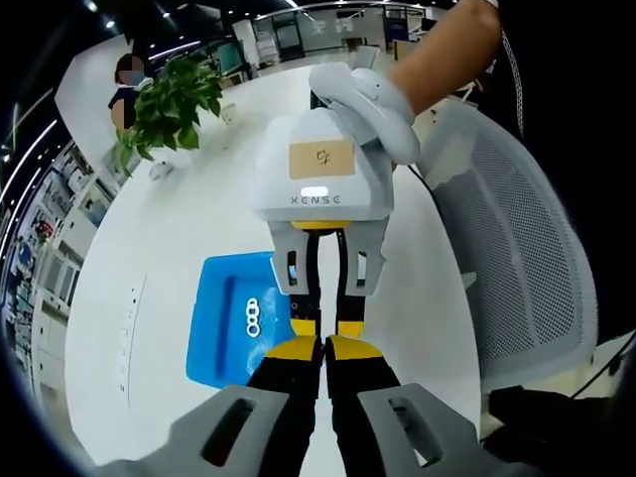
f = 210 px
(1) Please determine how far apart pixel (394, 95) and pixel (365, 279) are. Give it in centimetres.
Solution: Roughly 12.2cm in a straight line.
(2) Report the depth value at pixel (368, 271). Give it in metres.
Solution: It's 0.151m away.
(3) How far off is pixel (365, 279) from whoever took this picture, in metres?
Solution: I'd estimate 0.152m.
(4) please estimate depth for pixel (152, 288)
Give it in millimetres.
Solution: 319mm, roughly.
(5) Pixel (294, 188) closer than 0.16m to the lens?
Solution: yes
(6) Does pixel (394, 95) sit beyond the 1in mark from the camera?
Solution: yes
